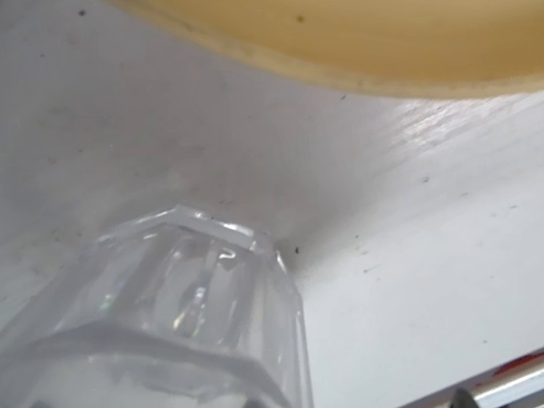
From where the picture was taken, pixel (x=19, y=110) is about 13 centimeters away.
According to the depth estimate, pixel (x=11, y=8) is 12 centimeters from the camera.
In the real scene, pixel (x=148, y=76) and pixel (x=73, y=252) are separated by 6 centimeters, point to point.
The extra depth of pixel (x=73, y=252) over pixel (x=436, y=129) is 3 centimeters.
